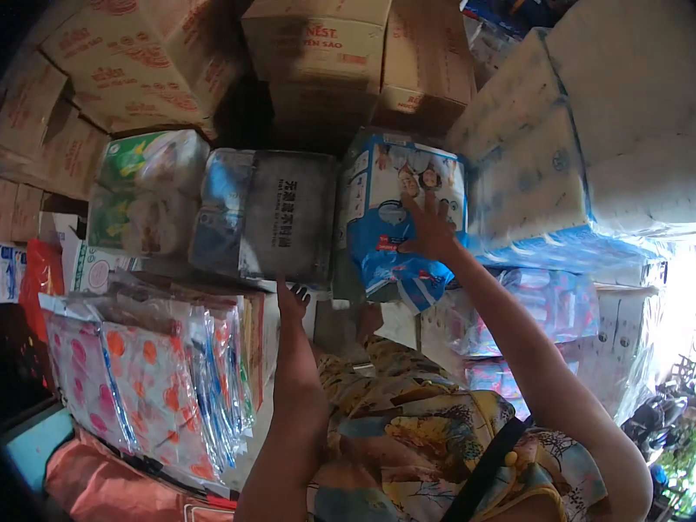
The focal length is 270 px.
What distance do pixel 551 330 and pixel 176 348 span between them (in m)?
0.733

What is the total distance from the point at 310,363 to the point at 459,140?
0.591 metres

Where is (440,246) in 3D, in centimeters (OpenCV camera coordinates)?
(14.0, -2.3, 39.0)

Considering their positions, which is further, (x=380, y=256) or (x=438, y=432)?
(x=380, y=256)

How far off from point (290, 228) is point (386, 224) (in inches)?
10.37

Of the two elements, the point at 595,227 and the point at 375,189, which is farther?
the point at 375,189

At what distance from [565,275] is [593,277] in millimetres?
215

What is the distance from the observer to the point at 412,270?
51.1 cm

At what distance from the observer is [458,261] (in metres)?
0.370

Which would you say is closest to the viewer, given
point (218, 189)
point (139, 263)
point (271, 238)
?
point (271, 238)

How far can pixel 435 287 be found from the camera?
20.74 inches

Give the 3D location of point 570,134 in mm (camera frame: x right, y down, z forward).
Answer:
(286, -167, 227)

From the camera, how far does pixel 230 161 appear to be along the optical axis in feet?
2.409

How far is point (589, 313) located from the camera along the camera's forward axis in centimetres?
50.0

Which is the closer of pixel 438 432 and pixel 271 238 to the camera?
pixel 438 432

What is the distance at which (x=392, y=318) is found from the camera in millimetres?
1234

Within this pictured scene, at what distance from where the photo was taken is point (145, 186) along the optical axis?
63.2 centimetres

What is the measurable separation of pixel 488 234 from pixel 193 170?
805 mm

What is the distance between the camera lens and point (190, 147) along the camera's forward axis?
663 millimetres

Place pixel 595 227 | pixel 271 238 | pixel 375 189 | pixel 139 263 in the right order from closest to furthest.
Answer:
pixel 595 227 < pixel 375 189 < pixel 271 238 < pixel 139 263

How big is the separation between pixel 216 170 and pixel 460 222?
0.702m

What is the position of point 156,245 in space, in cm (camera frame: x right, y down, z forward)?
(-57.9, -4.4, 65.2)

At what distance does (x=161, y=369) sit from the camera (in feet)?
0.974
